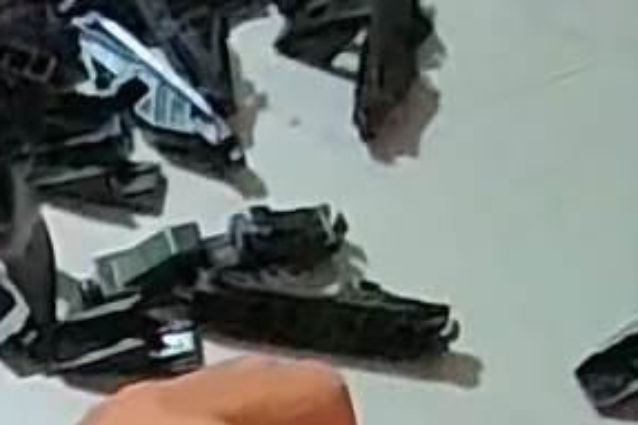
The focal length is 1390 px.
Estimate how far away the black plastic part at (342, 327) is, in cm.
40.9
